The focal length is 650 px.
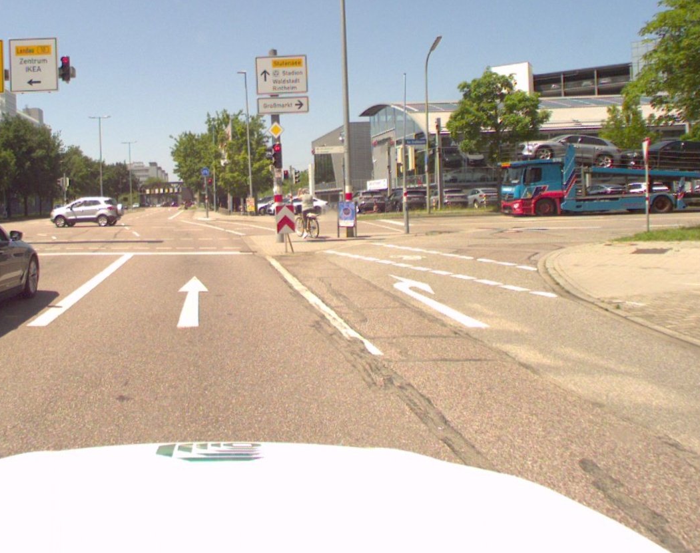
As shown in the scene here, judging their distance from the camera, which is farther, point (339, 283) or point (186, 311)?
point (339, 283)

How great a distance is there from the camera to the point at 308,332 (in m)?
7.59

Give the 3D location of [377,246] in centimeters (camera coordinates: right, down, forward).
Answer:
(63, -90, 1969)

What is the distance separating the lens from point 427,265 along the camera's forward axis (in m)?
15.1

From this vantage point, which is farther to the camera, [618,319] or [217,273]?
[217,273]

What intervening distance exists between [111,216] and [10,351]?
29.8 metres

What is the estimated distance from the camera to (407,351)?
6.87m

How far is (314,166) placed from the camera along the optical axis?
56.9m

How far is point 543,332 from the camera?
27.3 ft

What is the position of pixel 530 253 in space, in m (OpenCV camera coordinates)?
(4.25, -0.66, 17.79)

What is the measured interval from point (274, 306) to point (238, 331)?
188 centimetres

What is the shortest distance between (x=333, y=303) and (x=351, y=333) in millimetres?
2037

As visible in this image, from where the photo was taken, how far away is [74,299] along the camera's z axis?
933cm

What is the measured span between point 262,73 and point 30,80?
7714 mm

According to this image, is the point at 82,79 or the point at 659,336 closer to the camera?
the point at 659,336

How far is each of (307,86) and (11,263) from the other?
14.4 metres

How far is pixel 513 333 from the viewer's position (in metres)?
8.12

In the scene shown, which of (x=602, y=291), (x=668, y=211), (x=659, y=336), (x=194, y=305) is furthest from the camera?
(x=668, y=211)

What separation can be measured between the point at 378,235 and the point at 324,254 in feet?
21.6

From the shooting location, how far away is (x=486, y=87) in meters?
37.0

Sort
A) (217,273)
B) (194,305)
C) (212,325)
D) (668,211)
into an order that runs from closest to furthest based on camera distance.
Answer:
(212,325) → (194,305) → (217,273) → (668,211)

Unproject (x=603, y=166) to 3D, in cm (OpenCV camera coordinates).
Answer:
(1190, -556, 3517)

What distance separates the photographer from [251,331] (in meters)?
7.56
